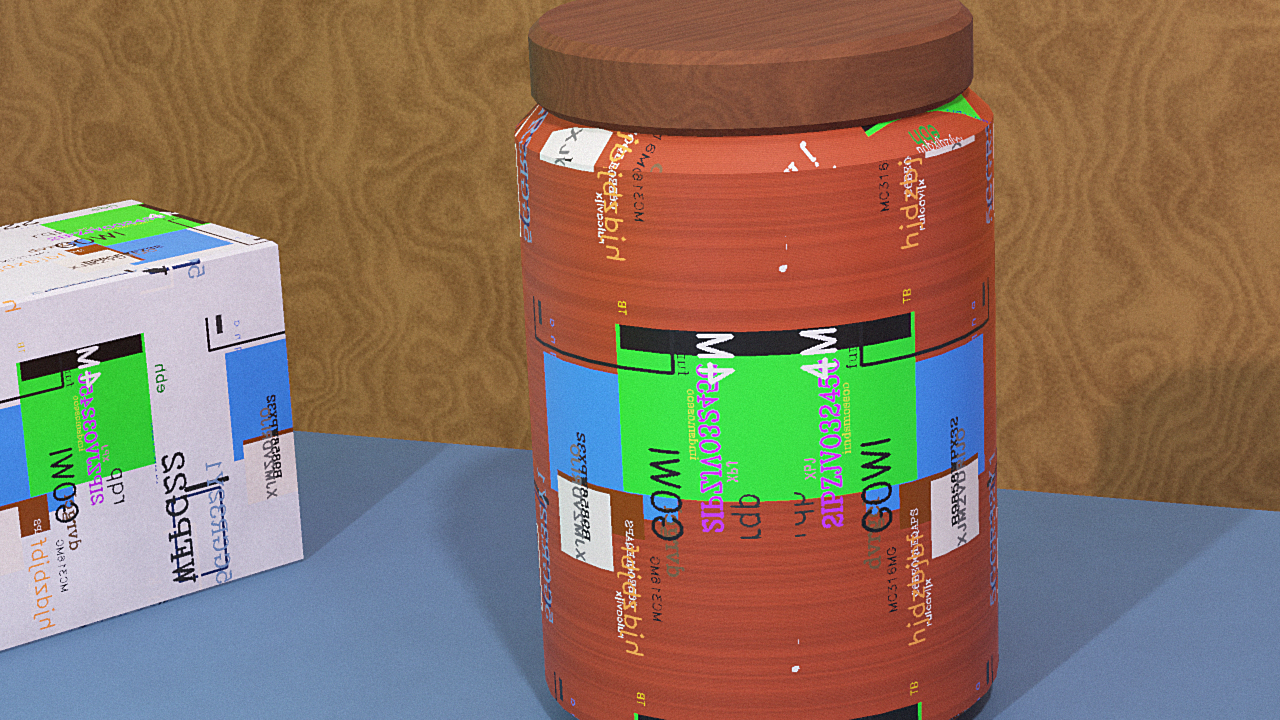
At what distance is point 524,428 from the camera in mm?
956

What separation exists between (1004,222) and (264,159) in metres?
0.252

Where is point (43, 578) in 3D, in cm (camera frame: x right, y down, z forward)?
(-12.4, 4.5, 60.3)

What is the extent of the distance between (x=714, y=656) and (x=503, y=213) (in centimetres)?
43.5

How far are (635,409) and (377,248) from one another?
0.458 meters

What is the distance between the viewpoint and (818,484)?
507 millimetres

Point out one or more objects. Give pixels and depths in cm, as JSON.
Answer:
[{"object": "jar", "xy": [761, 358], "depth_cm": 49.9}]

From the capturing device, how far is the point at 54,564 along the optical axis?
1.983 feet

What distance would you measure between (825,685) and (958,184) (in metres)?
0.092

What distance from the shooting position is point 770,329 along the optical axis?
1.633ft

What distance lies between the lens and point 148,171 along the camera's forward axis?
0.981 metres

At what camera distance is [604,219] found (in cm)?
50.2

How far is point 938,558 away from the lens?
0.522 m

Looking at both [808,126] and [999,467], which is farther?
[999,467]

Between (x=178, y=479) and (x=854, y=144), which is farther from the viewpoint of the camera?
(x=178, y=479)

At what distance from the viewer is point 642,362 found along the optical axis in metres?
0.506

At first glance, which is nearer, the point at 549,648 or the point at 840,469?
the point at 840,469

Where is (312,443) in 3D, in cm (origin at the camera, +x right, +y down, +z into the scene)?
(-8.2, 2.1, 72.8)
